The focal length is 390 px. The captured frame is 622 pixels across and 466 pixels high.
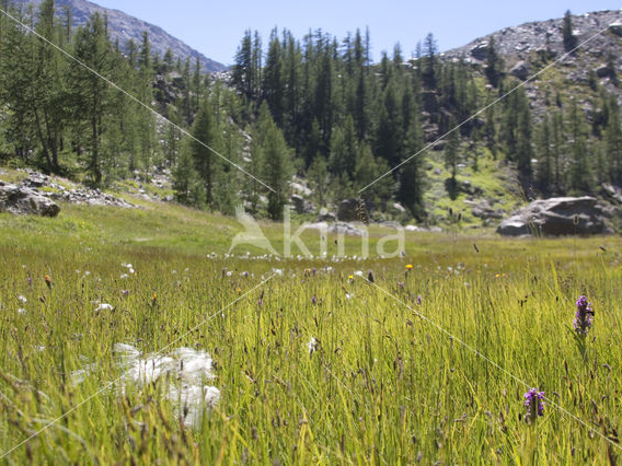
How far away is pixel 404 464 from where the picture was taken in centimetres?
131

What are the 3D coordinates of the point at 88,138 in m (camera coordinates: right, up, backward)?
(-21.28, 9.06, -37.77)

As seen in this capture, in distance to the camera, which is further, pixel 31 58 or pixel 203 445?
pixel 31 58

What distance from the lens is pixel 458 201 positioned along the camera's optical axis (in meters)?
78.5

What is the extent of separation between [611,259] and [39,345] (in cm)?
1459

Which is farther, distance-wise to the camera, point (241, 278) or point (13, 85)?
point (13, 85)

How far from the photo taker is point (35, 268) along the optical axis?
18.2 ft

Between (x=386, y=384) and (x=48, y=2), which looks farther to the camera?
(x=48, y=2)

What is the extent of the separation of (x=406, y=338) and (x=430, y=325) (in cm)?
31

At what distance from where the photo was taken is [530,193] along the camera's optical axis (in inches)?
154

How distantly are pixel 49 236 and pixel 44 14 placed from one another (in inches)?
2713

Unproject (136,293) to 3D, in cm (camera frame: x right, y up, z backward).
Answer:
(-170, -59, -385)

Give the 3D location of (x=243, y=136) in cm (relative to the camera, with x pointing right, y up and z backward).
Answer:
(-1261, 1820, -7366)

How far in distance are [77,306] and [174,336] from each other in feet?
3.46

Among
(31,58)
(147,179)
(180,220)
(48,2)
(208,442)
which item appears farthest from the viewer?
(48,2)

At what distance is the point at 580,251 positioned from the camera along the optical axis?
758 inches

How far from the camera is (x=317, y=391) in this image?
173 cm

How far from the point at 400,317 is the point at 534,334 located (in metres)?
0.91

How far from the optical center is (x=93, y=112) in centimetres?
3710

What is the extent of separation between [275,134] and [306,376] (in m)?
52.6

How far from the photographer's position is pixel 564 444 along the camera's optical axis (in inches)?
49.4

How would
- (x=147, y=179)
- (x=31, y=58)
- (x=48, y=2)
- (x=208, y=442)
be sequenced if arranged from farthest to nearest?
(x=48, y=2), (x=147, y=179), (x=31, y=58), (x=208, y=442)

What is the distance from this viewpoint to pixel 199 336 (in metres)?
2.50
